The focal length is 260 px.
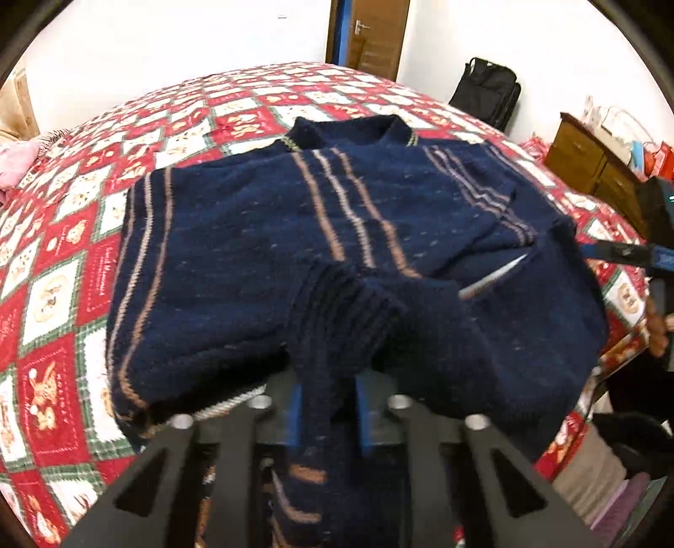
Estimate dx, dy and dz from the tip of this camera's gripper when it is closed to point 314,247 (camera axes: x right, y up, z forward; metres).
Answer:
(-0.008, 0.057, 0.010)

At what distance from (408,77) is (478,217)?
10.010 ft

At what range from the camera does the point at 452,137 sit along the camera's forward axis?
14.63 inches

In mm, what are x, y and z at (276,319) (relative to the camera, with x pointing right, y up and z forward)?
(-25, -15, 120)

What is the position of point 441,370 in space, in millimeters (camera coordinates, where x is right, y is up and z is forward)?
(50, -37, 104)

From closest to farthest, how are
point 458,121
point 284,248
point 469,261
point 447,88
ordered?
1. point 284,248
2. point 469,261
3. point 458,121
4. point 447,88

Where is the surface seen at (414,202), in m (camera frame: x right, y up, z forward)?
(0.065, 0.066, 0.184)

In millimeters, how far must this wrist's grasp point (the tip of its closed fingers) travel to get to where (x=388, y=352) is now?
32

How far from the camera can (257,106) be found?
1.240 ft

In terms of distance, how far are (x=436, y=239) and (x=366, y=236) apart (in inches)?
1.84

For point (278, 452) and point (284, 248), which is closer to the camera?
point (278, 452)

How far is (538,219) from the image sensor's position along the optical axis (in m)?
0.22

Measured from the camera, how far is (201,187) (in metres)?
0.18

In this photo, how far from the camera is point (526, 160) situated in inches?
15.55

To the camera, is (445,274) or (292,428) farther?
(445,274)

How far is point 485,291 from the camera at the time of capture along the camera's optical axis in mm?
155

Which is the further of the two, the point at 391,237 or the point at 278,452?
the point at 391,237

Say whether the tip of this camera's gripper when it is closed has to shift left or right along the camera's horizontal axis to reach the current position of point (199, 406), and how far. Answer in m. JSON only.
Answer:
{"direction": "left", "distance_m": 0.061}

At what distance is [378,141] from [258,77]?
2.370 ft

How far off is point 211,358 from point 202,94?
753 mm

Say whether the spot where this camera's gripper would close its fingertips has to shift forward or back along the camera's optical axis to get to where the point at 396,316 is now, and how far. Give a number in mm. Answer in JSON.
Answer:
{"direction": "back", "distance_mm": 26}

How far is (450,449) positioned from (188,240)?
0.18m

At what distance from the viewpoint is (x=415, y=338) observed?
10.9 centimetres

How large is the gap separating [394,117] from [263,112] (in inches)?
9.18

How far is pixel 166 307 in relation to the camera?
118mm

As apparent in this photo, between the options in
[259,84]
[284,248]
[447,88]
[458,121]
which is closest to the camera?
[284,248]

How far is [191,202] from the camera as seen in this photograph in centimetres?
17.5
